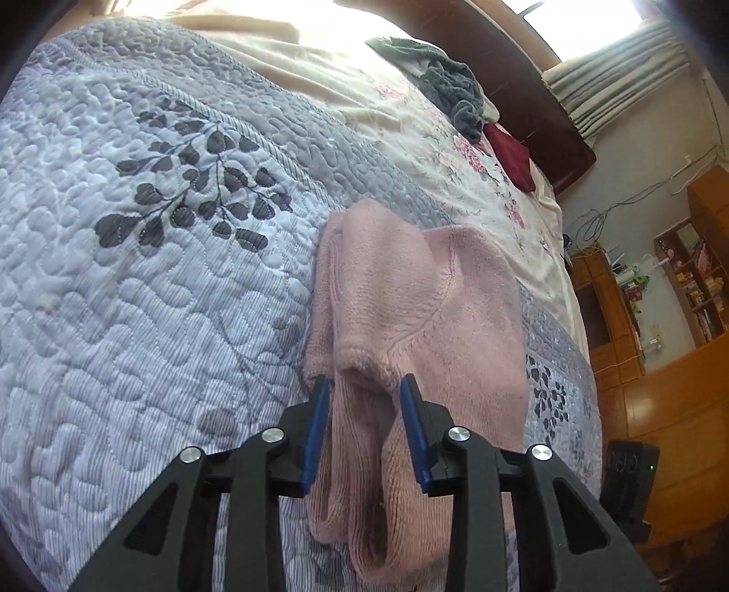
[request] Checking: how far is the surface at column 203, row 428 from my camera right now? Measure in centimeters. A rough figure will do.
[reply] 12 centimeters
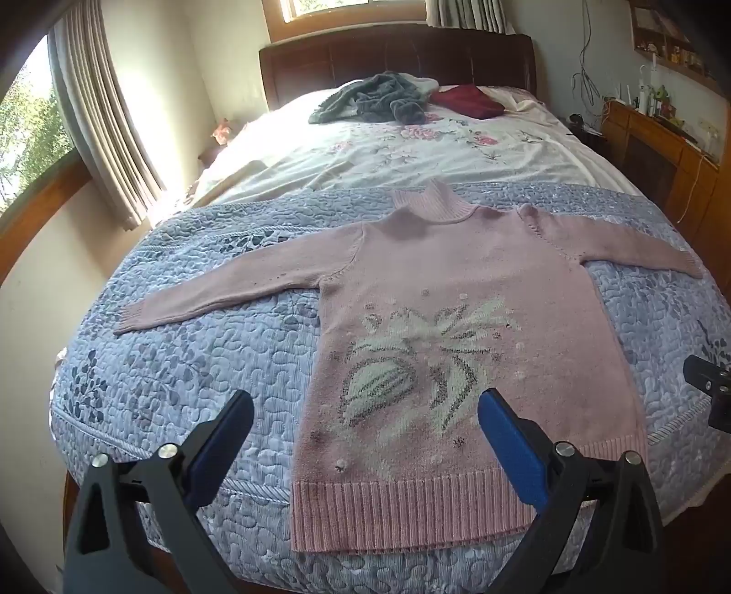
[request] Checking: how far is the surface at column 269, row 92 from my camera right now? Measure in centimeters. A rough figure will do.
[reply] 138 centimeters
